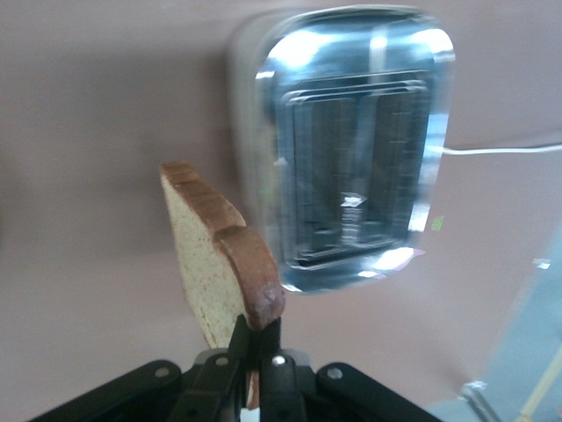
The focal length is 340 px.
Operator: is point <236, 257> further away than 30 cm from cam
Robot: No.
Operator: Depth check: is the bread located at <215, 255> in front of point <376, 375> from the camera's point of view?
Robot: Yes.
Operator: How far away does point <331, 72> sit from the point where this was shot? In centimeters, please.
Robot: 24.1 cm.
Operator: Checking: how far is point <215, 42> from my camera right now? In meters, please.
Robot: 0.375 m.
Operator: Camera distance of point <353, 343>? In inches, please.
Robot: 27.6 in.
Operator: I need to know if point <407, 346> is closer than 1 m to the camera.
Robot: Yes.
